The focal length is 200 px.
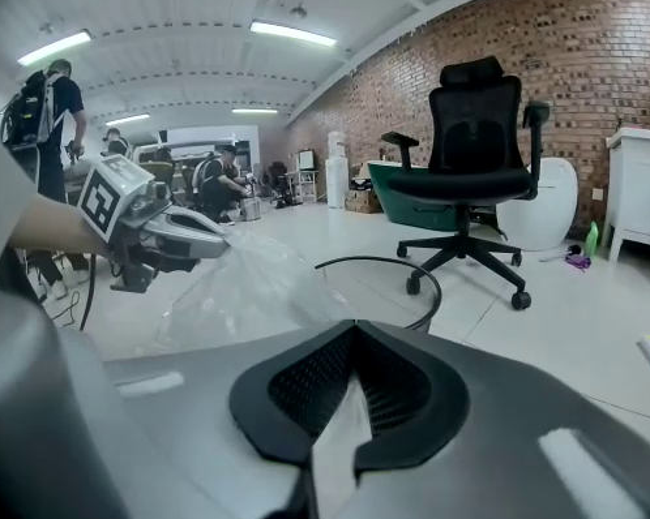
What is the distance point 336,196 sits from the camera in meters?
3.159

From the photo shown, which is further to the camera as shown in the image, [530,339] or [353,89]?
[353,89]

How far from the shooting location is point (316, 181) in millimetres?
4377

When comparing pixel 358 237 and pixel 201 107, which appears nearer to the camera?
pixel 358 237

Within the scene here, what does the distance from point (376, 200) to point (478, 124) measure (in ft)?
5.928

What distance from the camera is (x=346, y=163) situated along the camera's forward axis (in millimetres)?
3026

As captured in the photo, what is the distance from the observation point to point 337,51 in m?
2.307

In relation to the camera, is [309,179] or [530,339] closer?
[530,339]

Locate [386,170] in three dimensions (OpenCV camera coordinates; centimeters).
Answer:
(57.9, -85.0, 168.8)

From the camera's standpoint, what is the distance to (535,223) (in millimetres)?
801

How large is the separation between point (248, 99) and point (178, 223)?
5.930 metres

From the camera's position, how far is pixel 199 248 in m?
0.222

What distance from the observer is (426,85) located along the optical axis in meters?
1.529

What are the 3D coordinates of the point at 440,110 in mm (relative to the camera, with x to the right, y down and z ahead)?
(621, -822, 781)

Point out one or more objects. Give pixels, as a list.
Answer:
- white cabinet (641, 196)

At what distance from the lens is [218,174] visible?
249.7 centimetres

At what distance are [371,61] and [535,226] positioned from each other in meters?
3.157

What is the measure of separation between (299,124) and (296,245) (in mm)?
4864
